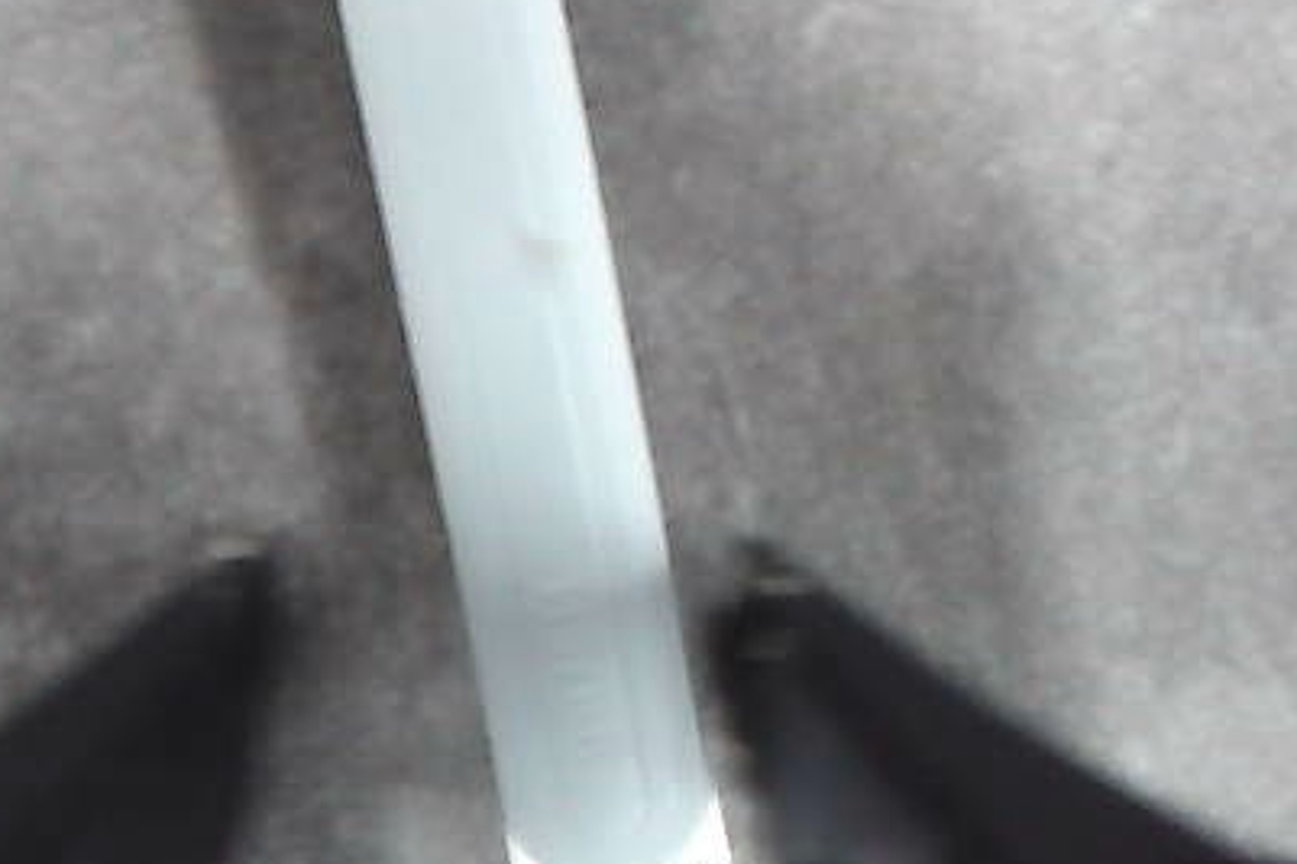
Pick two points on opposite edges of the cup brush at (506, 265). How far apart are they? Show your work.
Real size ~ 1.8 cm
Endpoints: (396, 287), (609, 245)
Size in the image = sqrt((609 - 396)**2 + (287 - 245)**2) = 217 px
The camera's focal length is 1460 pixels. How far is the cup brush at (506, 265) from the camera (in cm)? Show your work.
Distance from the camera = focal length * real size / size in the image = 1460 * 1.8 / 217 = 12.1 cm
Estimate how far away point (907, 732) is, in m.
0.09
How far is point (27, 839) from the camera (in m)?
0.08
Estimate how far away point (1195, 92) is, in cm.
14.4
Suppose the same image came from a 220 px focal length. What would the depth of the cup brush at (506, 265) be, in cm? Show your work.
Distance from the camera = focal length * real size / size in the image = 220 * 1.8 / 217 = 1.8 cm
